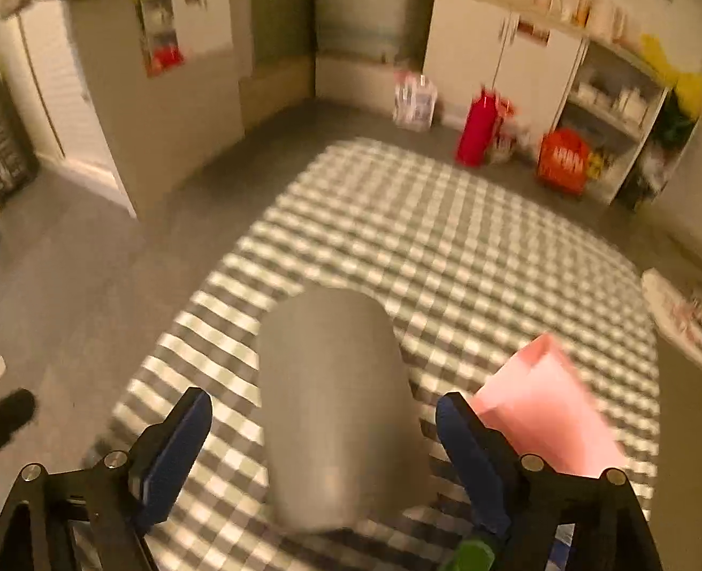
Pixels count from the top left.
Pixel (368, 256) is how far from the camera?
9.6 inches.
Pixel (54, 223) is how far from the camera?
36.7 inches.
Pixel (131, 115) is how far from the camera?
29.5 inches.
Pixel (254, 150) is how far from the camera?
48.5 inches.
